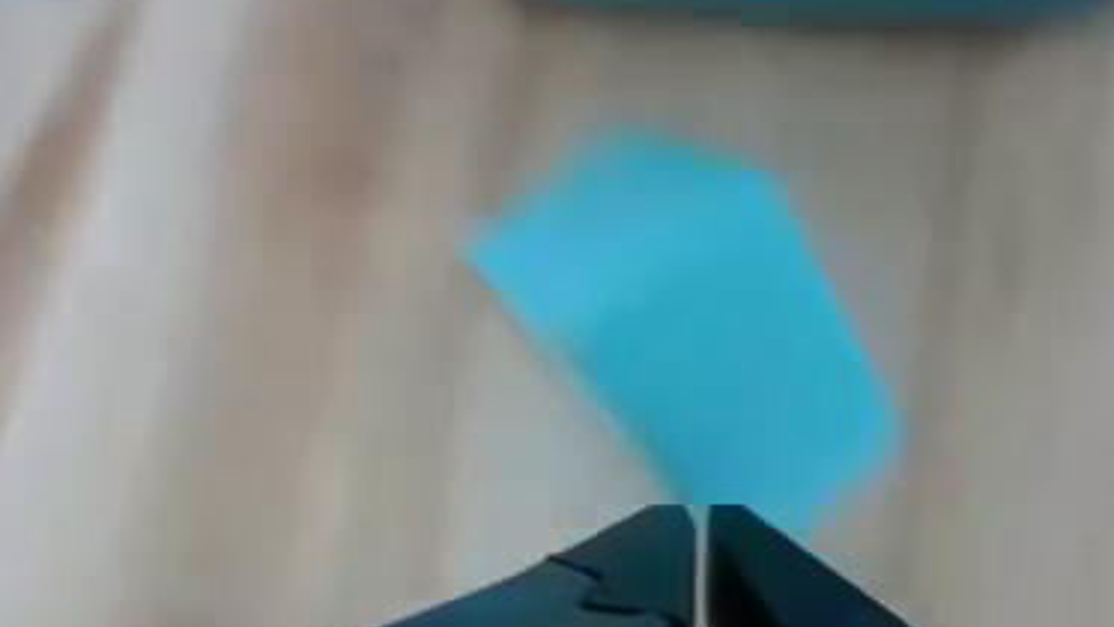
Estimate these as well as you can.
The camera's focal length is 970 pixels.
Prompt: How long is the cyan cube physically, in millimeters?
Response: 57

Prompt: Can you estimate how wide the cyan cube actually is, in millimeters?
Response: 35

Prompt: How much distance separates the camera from the cyan cube, in millimeters?
Response: 124

